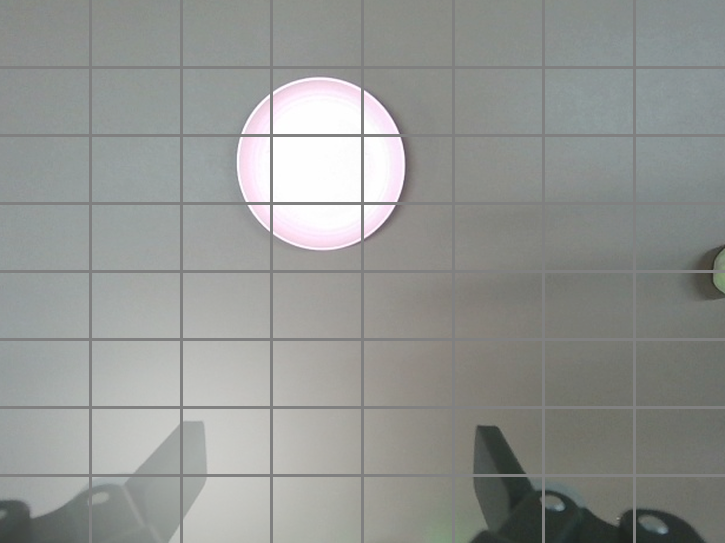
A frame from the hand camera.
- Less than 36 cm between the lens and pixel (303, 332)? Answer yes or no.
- No.
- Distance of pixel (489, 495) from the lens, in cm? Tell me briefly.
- Pixel (489, 495) sits about 12.9 cm away.
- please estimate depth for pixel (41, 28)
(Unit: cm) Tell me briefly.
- Depth: 54.2 cm.
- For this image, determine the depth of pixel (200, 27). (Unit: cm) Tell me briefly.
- It's roughly 53.7 cm from the lens.
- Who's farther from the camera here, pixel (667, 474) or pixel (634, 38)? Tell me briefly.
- Farther: pixel (667, 474)
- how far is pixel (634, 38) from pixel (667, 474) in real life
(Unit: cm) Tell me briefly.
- They're about 58.0 cm apart.
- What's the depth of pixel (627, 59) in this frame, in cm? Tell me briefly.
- Looks like 53.2 cm.
